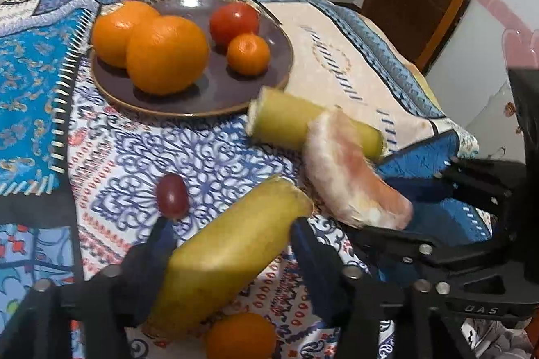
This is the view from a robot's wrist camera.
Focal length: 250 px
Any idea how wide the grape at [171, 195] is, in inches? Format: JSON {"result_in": 0.7}
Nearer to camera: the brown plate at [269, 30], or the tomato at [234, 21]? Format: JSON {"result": "tomato"}
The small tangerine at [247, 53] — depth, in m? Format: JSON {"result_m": 0.196}
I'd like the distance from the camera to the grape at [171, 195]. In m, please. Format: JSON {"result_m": 0.138}
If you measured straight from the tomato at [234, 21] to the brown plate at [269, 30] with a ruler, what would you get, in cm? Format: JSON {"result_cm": 5.8}
